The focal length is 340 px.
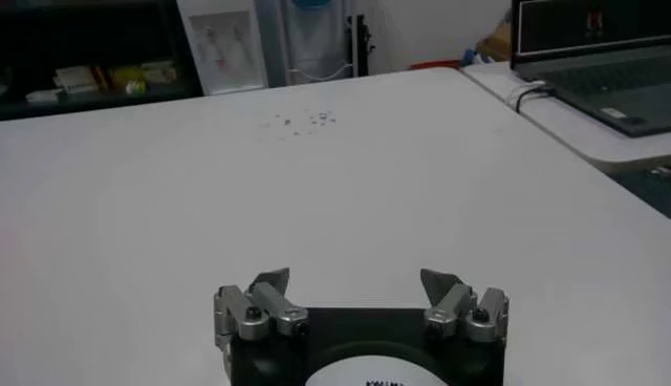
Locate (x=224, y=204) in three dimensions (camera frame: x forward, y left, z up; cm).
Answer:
(37.4, 12.5, -1.0)

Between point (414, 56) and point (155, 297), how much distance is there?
6.804 feet

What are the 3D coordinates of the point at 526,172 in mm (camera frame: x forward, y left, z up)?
(389, -214, 25)

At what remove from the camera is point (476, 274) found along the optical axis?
0.281 meters

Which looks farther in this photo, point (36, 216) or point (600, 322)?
point (36, 216)

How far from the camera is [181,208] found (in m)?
0.371

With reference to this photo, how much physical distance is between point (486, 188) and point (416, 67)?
1894 millimetres

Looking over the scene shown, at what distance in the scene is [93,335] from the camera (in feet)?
0.839

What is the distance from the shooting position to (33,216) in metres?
0.373

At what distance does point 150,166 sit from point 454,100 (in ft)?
1.510

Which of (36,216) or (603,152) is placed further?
(603,152)

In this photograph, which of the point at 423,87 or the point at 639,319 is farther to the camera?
the point at 423,87

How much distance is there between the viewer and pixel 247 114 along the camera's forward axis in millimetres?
553

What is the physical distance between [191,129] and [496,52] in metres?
1.861

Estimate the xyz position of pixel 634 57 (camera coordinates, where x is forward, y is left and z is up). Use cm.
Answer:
(60.9, -52.8, 24.5)

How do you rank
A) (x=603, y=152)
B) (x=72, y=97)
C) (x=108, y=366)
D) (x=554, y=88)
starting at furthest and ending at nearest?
(x=72, y=97), (x=554, y=88), (x=603, y=152), (x=108, y=366)

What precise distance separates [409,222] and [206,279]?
19.2cm

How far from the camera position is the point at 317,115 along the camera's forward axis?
53.5cm

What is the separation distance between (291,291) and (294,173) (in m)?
0.171

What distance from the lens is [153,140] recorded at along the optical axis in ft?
1.641

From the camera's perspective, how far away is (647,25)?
2.065 ft

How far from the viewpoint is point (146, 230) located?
0.346 m

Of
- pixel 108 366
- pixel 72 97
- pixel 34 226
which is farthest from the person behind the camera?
pixel 72 97
